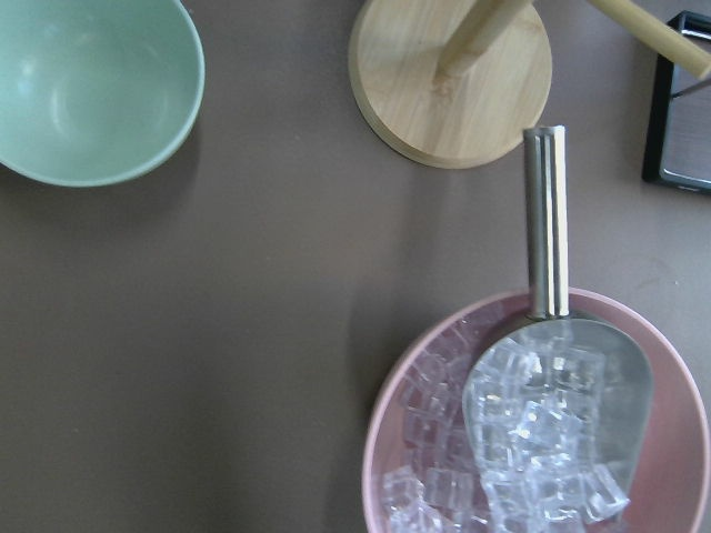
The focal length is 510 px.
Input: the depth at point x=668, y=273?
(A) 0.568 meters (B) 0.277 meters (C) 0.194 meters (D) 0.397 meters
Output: (D)
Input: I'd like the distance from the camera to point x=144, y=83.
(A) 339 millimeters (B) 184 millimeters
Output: (A)
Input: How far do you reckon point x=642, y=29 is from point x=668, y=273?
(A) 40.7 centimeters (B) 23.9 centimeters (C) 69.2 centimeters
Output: (B)
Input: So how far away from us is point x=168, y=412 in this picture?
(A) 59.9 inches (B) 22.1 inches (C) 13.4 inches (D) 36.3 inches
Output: (C)
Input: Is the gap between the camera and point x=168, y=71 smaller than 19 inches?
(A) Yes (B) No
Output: (A)
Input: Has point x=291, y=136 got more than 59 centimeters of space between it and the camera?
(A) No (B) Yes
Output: (A)
